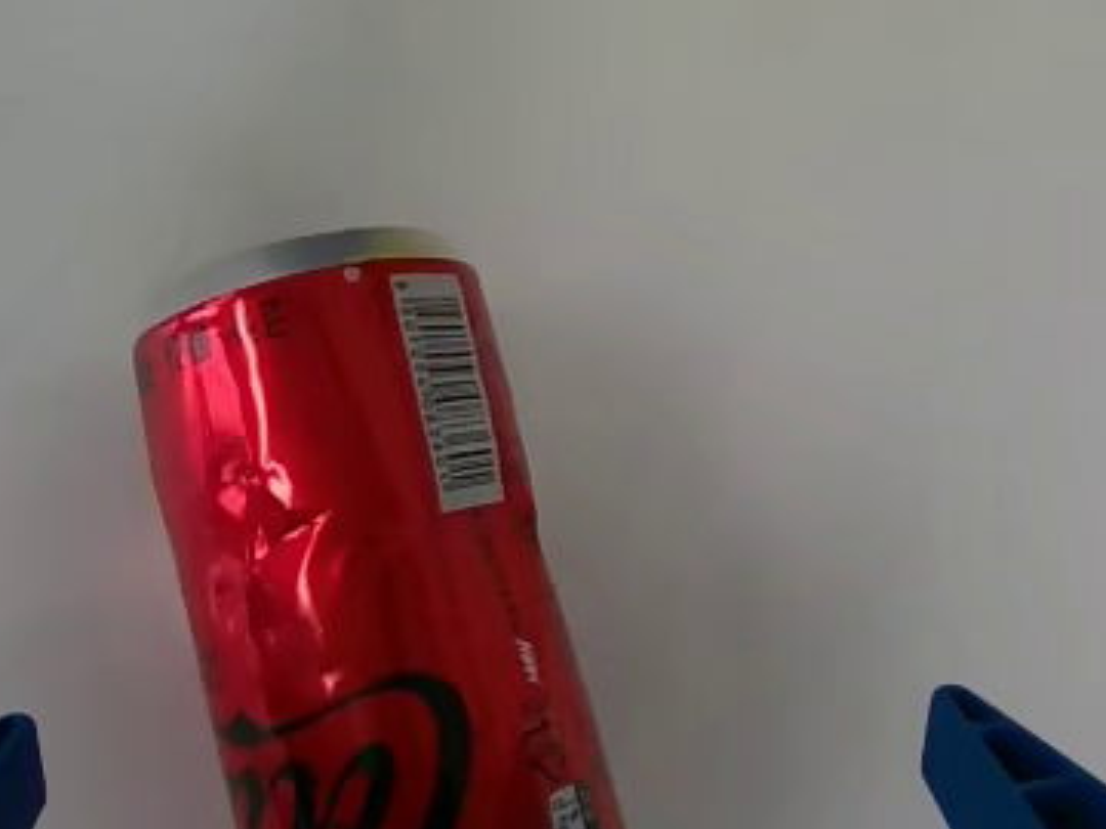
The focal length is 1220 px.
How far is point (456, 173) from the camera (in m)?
0.22
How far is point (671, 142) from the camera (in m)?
0.23
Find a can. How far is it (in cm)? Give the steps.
Pixel: (388, 637)
Edges: (205, 691), (556, 603)
Apparent size = √((556 - 205)² + (691 - 603)²) = 362 px
Real size ≈ 4.8 cm
Distance from the camera = focal length × real size / apparent size = 1220 × 4.8 / 362 = 16.2 cm
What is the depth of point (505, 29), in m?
0.23
